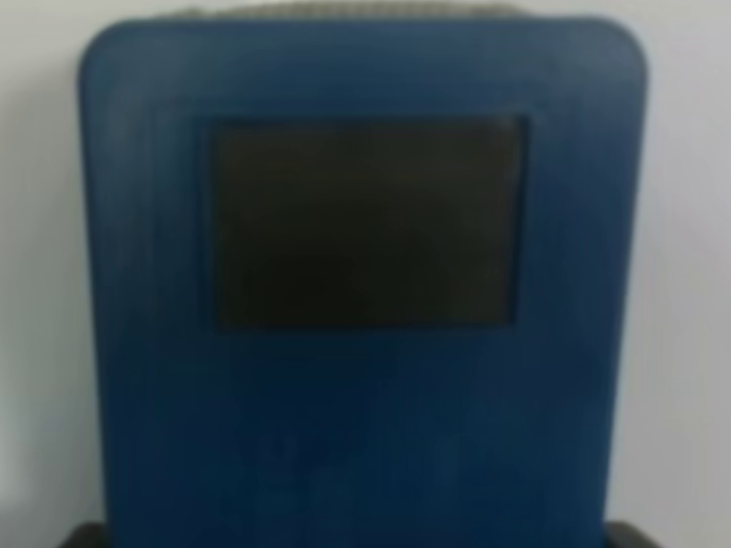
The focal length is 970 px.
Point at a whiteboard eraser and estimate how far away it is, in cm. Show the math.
Pixel: (363, 403)
Opposite edges: (99, 385), (617, 385)
Span in pixels = 617 - 99 = 518 px
True span ~ 5.2 cm
Depth = focal length * true span / span in pixels = 970 * 5.2 / 518 = 9.7 cm
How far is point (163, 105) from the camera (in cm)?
9.0
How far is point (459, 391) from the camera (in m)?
0.097
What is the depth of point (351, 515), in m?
0.100
